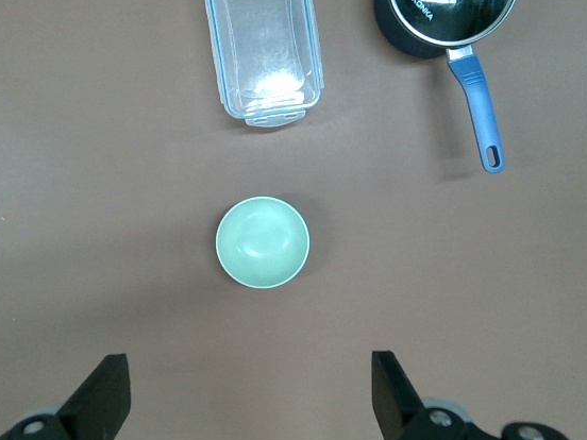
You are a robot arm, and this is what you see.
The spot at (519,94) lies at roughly 63 centimeters from the camera.
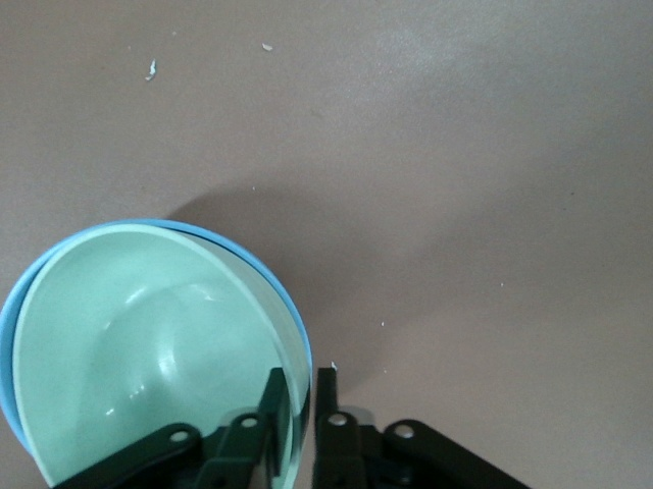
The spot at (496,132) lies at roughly 20 centimeters from the camera.
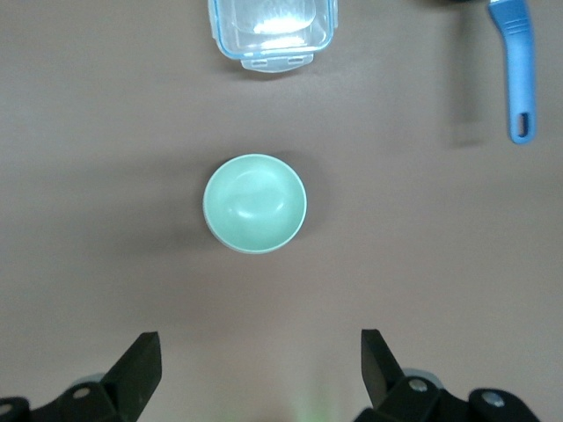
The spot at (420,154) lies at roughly 48 centimeters from the camera.
